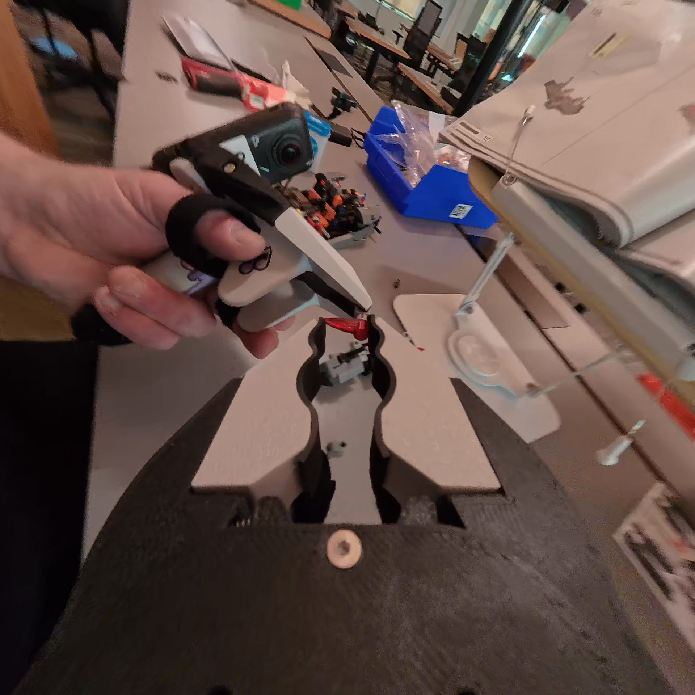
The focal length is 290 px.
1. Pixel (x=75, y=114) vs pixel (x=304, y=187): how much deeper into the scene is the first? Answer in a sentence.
In this image, pixel (x=75, y=114) is behind pixel (x=304, y=187) by roughly 1106 millimeters.
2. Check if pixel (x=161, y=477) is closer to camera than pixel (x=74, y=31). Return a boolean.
True
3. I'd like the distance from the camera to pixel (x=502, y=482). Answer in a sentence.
Pixel (x=502, y=482) is at a depth of 64 millimeters.
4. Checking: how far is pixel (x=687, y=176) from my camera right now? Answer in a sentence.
Measured from the camera, pixel (x=687, y=176) is 194 millimeters away.
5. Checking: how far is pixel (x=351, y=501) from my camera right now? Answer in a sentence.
Along the camera's viewing axis, pixel (x=351, y=501) is 227 millimeters out.
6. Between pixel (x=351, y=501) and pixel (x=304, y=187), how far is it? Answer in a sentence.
Pixel (x=304, y=187) and pixel (x=351, y=501) are 470 millimeters apart.
